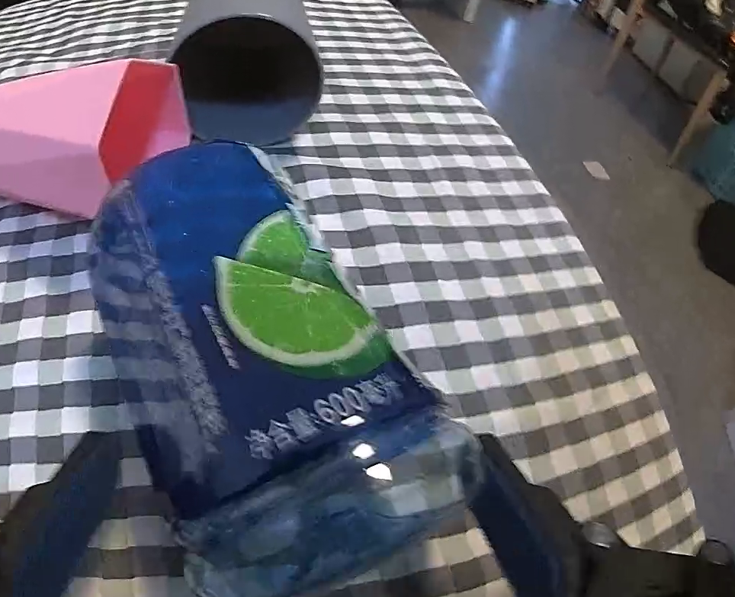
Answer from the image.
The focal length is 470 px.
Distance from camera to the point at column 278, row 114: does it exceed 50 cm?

No.

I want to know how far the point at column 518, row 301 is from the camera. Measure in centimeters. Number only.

19.0

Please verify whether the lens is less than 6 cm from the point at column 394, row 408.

No.

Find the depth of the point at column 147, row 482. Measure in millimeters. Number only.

123

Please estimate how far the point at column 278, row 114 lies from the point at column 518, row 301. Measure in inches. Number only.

5.5

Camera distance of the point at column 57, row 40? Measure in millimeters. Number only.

258

